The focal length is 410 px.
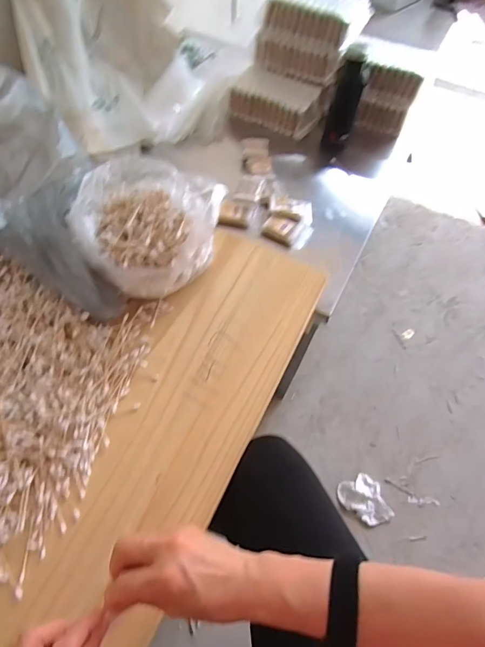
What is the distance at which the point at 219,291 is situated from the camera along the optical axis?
0.676m

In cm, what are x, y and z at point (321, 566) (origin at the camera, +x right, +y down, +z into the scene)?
(6.4, 19.7, 33.5)

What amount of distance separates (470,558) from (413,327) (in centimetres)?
59.0

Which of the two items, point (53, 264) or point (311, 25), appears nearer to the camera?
point (53, 264)

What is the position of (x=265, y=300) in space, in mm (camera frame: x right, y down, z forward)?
(37, -37, 667)

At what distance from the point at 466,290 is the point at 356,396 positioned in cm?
50.6

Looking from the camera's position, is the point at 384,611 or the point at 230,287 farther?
the point at 230,287

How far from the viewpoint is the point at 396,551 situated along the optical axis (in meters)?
0.915

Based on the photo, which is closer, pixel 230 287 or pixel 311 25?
pixel 230 287

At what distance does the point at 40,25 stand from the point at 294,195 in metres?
0.617

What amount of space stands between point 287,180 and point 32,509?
853mm

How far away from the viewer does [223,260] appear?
2.338ft

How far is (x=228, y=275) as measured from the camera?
693mm

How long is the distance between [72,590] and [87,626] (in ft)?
0.525

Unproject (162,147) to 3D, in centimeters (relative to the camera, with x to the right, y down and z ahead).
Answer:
(-18.2, -40.1, 94.1)

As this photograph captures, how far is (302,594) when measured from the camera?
317mm

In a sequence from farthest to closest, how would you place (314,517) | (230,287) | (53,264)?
(230,287) → (53,264) → (314,517)

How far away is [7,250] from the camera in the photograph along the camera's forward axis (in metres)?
0.620

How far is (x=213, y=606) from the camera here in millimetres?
317

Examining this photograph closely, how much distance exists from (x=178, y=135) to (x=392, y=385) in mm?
825

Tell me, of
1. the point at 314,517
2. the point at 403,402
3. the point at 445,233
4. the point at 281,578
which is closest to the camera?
the point at 281,578

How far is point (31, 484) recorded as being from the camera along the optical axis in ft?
1.656

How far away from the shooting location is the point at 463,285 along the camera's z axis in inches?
49.83
